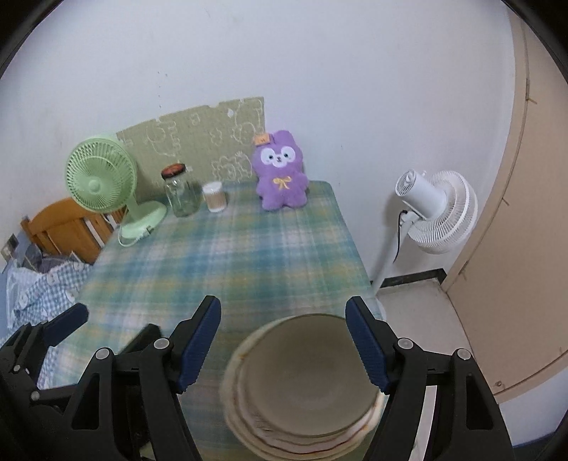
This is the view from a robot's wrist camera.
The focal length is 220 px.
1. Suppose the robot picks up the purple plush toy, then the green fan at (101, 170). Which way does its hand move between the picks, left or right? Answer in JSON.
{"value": "left"}
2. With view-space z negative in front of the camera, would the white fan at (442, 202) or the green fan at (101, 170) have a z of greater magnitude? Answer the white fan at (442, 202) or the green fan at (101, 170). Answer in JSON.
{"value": "the white fan"}
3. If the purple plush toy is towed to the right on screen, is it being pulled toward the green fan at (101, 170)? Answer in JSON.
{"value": "no"}
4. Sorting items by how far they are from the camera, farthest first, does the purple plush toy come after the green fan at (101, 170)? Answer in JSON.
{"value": "no"}
